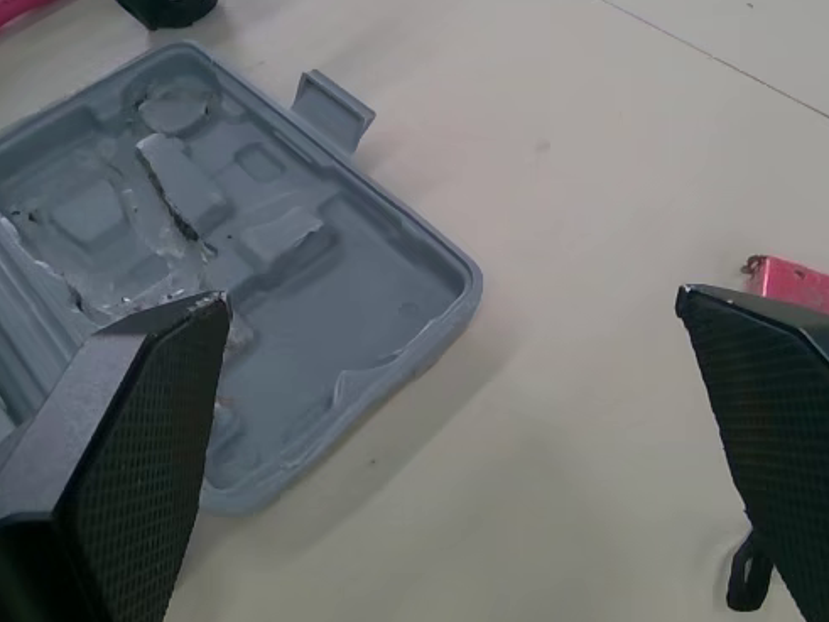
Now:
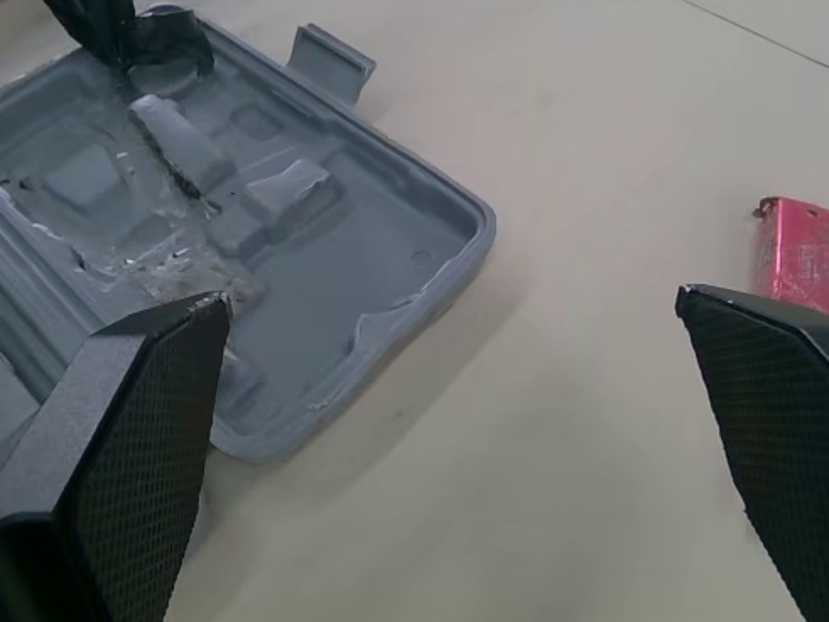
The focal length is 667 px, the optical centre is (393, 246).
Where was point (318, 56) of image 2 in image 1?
[320, 103]
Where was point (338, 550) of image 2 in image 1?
[305, 606]
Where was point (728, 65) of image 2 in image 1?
[734, 120]
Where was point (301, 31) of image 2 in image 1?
[305, 77]
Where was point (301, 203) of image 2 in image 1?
[294, 252]
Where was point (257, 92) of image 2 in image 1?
[261, 133]
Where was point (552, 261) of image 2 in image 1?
[539, 320]
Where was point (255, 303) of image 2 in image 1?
[244, 351]
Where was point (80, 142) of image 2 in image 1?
[87, 177]
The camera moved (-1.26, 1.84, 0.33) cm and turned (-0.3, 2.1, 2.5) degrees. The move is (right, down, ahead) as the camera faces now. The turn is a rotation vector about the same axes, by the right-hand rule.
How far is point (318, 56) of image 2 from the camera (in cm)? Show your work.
Match in image 1: (320, 103)
Lens distortion: small
With the camera's turn undone = (320, 103) rotated by (0.3, -2.1, -2.5) degrees = (289, 103)
Shift in y = 103 - 56 = 47 px
Pixels from centre = 103 - 246 = -143 px
Depth = (focal length * move down - pixels from centre * move ahead) / shift = (667 * 1.84 - (-143) * 0.33) / 47 = (1227.28 - (-47.19)) / 47 = 1274.47 / 47 = 27.1 cm
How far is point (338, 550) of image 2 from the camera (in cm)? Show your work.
Match in image 1: (305, 606)
Lens distortion: small
With the camera's turn undone = (305, 606) rotated by (0.3, -2.1, -2.5) degrees = (296, 607)
Shift in y = 607 - 550 = 57 px
Pixels from centre = 607 - 246 = 361 px
Depth = (focal length * move down - pixels from centre * move ahead) / shift = (667 * 1.84 - 361 * 0.33) / 57 = (1227.28 - 119.13) / 57 = 1108.15 / 57 = 19.4 cm
